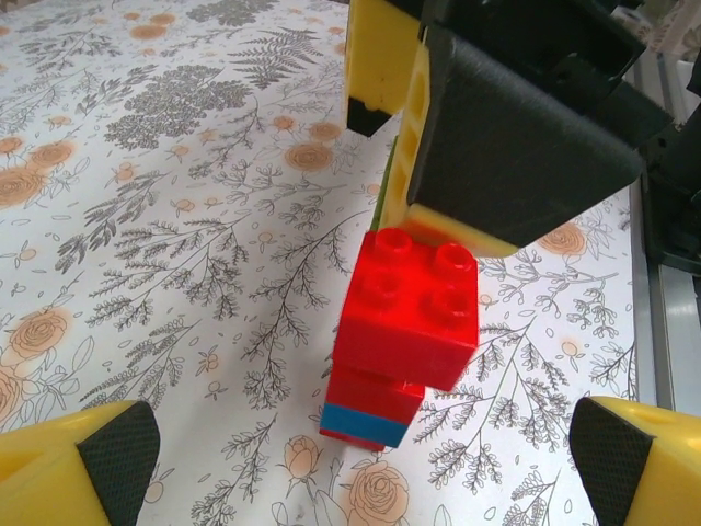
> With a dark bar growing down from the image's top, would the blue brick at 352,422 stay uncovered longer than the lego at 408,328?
yes
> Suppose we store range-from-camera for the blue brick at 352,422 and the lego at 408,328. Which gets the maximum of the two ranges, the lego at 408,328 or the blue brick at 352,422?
the blue brick
